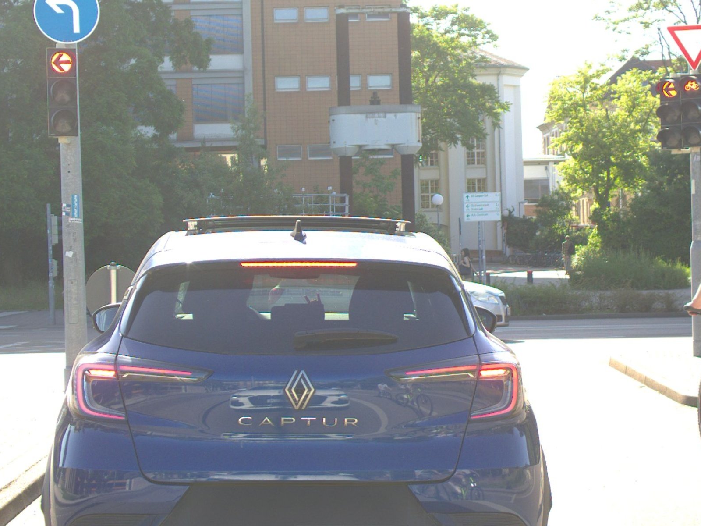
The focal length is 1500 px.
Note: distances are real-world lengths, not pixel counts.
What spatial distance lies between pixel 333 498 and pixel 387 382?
41 centimetres

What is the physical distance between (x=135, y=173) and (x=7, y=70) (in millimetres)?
6313

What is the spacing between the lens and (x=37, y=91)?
169 feet

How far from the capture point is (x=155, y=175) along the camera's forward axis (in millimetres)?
61276

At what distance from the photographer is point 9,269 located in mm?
56754

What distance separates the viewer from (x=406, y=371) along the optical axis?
5.01 m

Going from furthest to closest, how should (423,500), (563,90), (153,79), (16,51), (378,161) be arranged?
(563,90)
(378,161)
(153,79)
(16,51)
(423,500)

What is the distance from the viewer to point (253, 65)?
79.6 m

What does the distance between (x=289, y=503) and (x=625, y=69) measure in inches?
2603

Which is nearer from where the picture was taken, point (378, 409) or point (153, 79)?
point (378, 409)

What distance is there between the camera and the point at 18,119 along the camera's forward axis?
2080 inches

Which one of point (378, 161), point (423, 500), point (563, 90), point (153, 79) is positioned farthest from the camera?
point (563, 90)

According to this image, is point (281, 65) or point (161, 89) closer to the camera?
point (161, 89)

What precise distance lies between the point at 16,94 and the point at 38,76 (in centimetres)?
126

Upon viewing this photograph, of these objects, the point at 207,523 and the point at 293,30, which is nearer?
the point at 207,523

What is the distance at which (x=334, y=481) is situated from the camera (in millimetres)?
4869

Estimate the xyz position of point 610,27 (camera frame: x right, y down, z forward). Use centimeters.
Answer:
(1245, -1118, 7180)

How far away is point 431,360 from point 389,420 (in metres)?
0.25

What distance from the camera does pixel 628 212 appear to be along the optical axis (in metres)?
74.0

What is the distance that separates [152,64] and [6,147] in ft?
20.6

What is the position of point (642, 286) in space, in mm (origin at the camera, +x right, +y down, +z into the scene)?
(7822, 633, 40287)

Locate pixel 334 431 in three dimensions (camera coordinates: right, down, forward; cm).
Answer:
(-5, 54, 489)

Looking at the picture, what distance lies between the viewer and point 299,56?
79426 mm
